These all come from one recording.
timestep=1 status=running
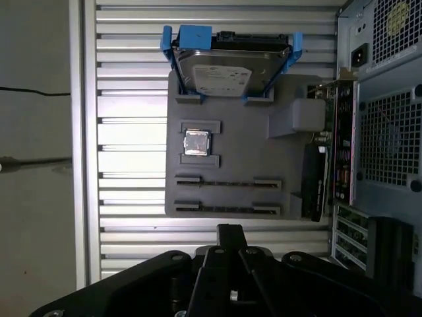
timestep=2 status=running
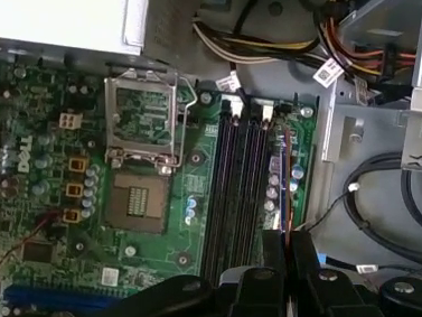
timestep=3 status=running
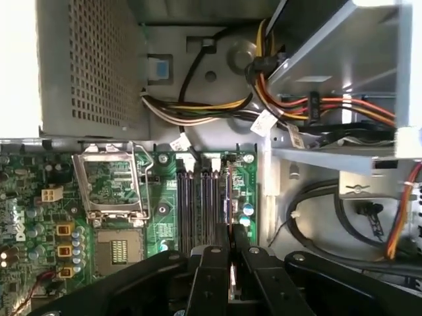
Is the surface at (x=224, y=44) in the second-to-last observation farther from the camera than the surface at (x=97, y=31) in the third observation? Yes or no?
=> Yes.
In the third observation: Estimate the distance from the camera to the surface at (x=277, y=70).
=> About 15.7 cm.
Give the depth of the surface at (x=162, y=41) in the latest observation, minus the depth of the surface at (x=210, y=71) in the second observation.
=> -9.7 cm.
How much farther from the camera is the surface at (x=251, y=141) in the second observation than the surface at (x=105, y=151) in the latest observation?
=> 11.4 cm.
